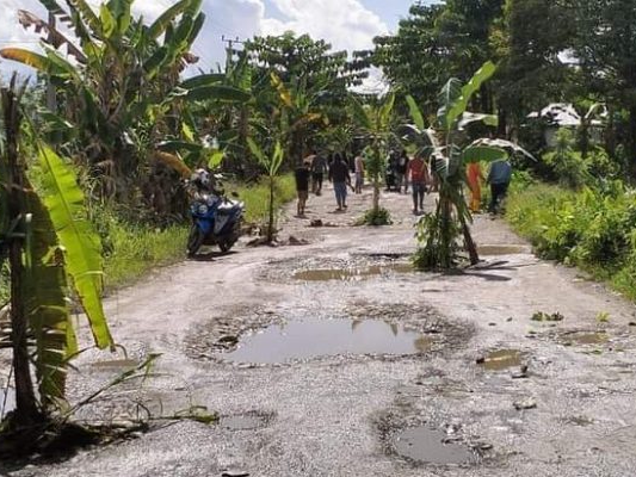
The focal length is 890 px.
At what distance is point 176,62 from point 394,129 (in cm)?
684

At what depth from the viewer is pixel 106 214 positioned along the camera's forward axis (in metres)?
14.5

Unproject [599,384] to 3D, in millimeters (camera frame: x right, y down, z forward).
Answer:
(2082, 1081, 6601)

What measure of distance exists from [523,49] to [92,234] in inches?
1135

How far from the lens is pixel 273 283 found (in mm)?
11814

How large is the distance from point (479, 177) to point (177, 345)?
14.9m

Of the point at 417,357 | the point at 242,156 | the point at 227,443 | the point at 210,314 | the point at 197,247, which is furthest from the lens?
the point at 242,156

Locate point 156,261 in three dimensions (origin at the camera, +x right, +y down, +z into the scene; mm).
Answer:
(-2523, 364, 13891)

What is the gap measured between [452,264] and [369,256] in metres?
1.78

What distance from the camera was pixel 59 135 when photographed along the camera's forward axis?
606 inches

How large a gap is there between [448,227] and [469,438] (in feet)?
25.5

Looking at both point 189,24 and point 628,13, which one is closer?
point 189,24

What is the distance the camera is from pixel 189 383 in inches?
271

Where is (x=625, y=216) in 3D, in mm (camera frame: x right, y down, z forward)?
(4017, -288, 11654)

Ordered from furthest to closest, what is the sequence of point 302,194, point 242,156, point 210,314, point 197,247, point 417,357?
1. point 242,156
2. point 302,194
3. point 197,247
4. point 210,314
5. point 417,357

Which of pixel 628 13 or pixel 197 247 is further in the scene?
pixel 628 13

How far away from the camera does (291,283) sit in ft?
38.7

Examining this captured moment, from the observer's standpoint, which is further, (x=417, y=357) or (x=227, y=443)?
(x=417, y=357)

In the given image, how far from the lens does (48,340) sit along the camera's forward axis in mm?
5467

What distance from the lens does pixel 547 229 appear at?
46.6 ft

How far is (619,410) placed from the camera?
5.92 metres

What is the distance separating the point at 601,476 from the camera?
4.71m

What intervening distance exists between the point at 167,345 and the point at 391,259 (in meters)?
6.48
